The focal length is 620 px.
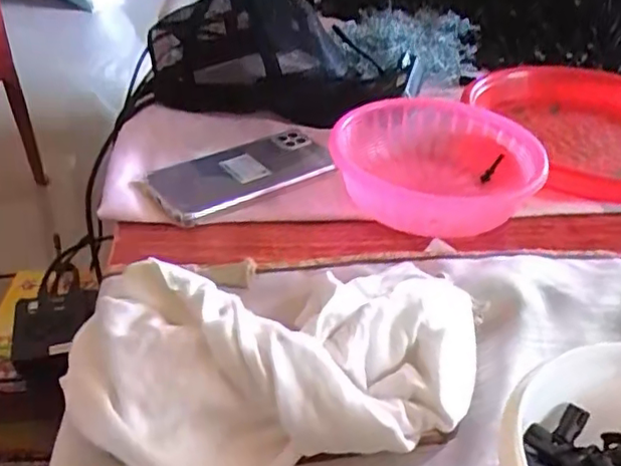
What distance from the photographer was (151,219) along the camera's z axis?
1.655 ft

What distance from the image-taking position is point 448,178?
587mm

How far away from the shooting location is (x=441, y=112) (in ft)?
1.908

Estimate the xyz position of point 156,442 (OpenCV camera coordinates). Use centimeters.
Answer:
(-7.4, 10.0, 29.7)

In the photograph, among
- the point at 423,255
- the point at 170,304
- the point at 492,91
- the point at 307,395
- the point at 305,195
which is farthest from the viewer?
the point at 492,91

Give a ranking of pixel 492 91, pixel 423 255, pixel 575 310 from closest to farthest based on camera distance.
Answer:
pixel 575 310, pixel 423 255, pixel 492 91

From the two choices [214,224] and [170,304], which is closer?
[170,304]

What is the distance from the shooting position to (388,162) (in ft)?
1.951

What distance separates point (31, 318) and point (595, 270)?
23.48 inches

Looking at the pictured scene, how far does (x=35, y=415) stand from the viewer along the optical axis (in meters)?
0.735

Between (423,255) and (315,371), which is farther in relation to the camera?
(423,255)

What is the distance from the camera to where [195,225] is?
1.648 feet

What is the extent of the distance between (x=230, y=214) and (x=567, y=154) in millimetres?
331

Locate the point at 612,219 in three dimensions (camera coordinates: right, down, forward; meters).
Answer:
(0.259, -0.012, 0.534)

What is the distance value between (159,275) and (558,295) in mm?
257

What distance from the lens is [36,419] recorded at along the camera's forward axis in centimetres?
73.8

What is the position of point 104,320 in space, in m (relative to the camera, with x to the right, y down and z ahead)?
(-0.112, 0.048, 0.336)

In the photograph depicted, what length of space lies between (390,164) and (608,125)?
258 millimetres

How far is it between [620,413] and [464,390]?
0.076 meters

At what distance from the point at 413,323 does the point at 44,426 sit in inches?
23.10

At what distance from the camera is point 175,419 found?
300 millimetres

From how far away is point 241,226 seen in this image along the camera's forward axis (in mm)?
512

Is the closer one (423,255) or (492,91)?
(423,255)
